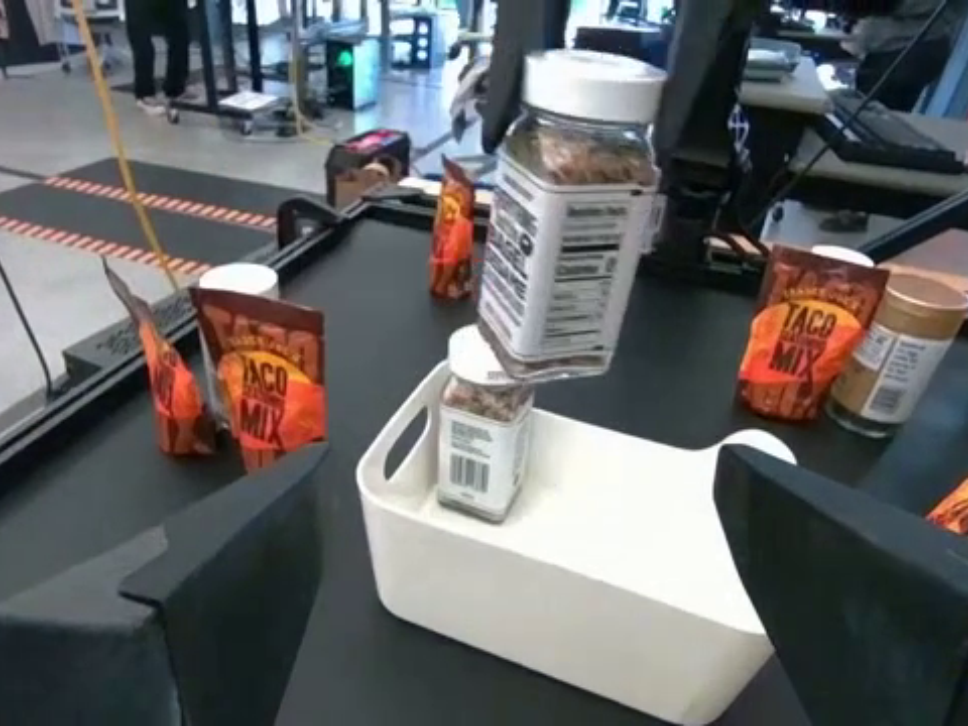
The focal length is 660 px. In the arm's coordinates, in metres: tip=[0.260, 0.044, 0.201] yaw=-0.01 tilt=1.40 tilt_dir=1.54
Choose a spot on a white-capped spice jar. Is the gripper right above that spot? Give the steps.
White-capped spice jar: pixel (563, 222)
Going straight down, the gripper lands: below the picture
Gap right in the picture ≈ 0.022 m
Gap up in the picture ≈ 0.122 m
Picture right, in the arm's axes = (cos(yaw), sin(yaw)) = (cos(-0.01), sin(-0.01)) = (1.000, -0.010)
Picture up, in the arm's axes = (-sin(yaw), cos(yaw)) = (0.010, 1.000)
Move = gap right × picture right + gap up × picture up = 0.022 × (1.000, -0.010) + 0.122 × (0.010, 1.000) = (0.023, 0.122) m
Goal = tip + move = (0.260, 0.044) + (0.023, 0.122) = (0.283, 0.166) m
Length of the move = √(0.023² + 0.122²) = 0.124 m
Lined up (within 0.02 m)? 0.124 ≥ 0.02, so no
